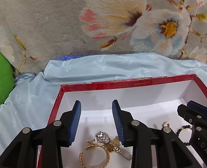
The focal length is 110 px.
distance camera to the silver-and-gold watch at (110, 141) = 19.4 centimetres
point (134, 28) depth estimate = 26.2 centimetres
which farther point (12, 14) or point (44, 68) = point (44, 68)
